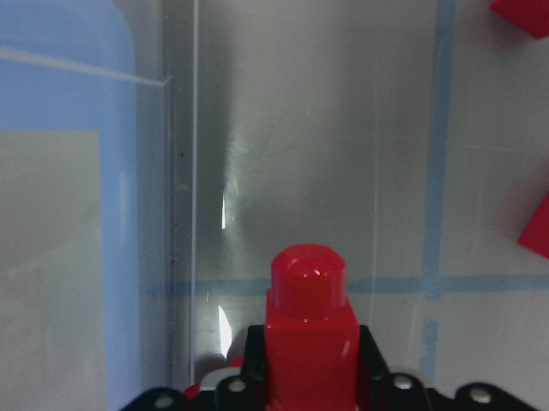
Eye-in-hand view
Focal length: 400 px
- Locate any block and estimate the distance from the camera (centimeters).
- (310,322), 13.2 centimeters
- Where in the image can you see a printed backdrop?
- This image doesn't seem to have a printed backdrop in it.
